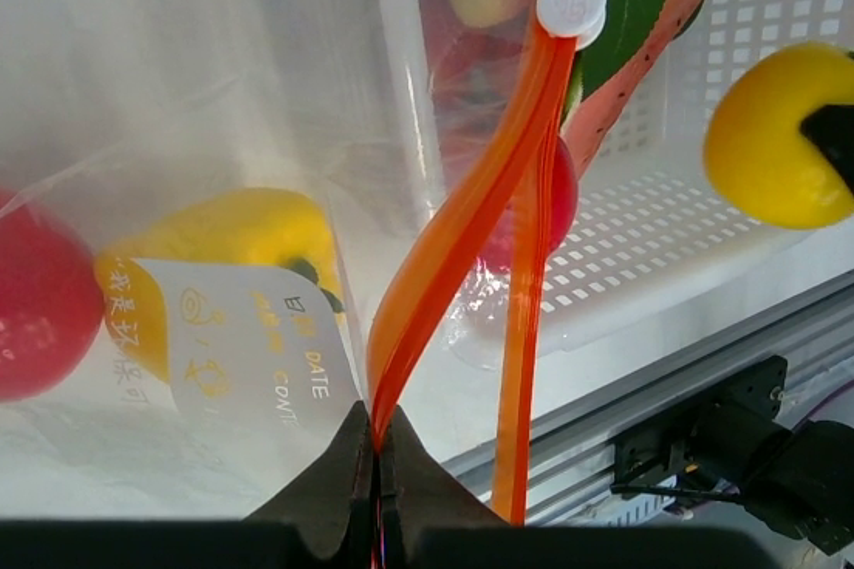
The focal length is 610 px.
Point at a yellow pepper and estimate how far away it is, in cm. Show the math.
Position in the image: (766, 169)
Edge pixels: (770, 222), (810, 44)
Apparent size = sqrt((810 - 770)**2 + (222 - 44)**2) = 182 px
Actual size ~ 7.6 cm
Depth = focal length * actual size / apparent size = 610 * 7.6 / 182 = 25.5 cm
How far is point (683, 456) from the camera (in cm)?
53.1
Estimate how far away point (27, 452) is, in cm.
29.8
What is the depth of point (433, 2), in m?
0.228
